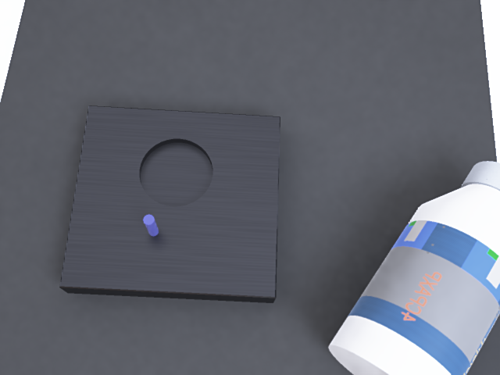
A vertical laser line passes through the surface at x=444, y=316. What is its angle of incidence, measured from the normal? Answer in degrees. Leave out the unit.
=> 3
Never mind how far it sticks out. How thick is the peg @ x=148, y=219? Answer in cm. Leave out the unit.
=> 0.5
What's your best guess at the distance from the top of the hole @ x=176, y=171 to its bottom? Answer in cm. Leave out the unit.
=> 0.4
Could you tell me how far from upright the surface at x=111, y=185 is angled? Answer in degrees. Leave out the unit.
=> 90
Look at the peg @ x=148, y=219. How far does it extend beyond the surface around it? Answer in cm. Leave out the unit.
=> 1.9
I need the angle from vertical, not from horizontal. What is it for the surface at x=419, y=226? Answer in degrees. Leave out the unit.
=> 29
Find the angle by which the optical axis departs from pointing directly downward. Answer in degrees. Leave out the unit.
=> 21
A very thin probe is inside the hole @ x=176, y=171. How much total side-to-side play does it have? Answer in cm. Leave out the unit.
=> 3.6
